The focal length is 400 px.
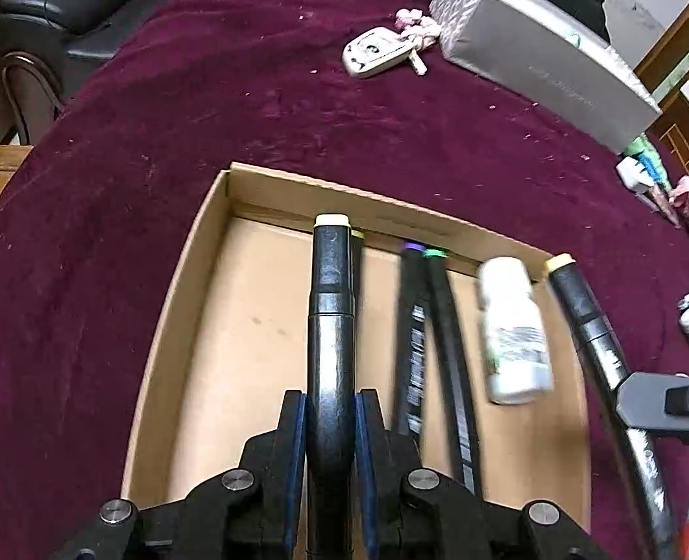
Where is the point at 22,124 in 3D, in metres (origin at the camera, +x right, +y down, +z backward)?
(-1.043, -0.533, -0.906)

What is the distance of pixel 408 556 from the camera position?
2.51 inches

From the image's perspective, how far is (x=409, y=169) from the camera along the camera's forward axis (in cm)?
27.2

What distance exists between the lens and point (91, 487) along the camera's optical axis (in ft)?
0.40

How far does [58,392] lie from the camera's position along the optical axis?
13.4cm

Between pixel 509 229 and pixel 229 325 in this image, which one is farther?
pixel 509 229

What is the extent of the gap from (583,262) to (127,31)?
3.698 feet

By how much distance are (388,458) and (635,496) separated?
3.97 inches

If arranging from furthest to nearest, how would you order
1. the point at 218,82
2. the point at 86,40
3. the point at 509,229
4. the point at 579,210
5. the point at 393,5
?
1. the point at 86,40
2. the point at 393,5
3. the point at 579,210
4. the point at 509,229
5. the point at 218,82

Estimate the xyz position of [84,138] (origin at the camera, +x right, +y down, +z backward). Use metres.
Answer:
(-0.155, -0.088, -0.191)

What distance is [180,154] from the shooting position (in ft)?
0.69

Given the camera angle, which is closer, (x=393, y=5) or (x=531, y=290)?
(x=531, y=290)

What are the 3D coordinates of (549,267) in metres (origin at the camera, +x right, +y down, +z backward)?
(0.083, -0.006, -0.145)

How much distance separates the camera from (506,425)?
0.20 meters

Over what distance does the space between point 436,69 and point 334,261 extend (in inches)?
12.97

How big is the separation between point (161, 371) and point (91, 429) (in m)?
0.05

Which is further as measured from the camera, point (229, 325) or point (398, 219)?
point (398, 219)

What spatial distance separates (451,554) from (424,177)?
0.828 ft

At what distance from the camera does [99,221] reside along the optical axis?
17.5 centimetres

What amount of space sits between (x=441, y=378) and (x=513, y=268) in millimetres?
77

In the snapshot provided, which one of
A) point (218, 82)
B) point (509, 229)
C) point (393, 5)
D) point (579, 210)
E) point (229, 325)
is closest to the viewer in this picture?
point (229, 325)

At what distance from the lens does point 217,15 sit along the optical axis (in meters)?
0.29

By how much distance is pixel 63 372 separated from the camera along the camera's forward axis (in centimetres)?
13.9
